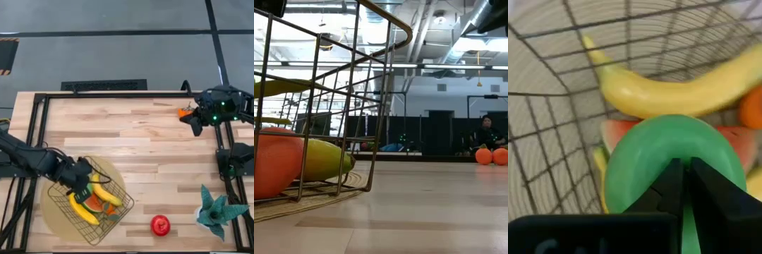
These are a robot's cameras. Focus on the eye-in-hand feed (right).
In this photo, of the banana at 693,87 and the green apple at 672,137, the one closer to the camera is the green apple.
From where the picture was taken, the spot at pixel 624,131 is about 19.0 cm away.
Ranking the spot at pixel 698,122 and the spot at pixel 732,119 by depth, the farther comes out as the spot at pixel 732,119.
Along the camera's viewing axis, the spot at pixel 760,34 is 23.1 cm out.
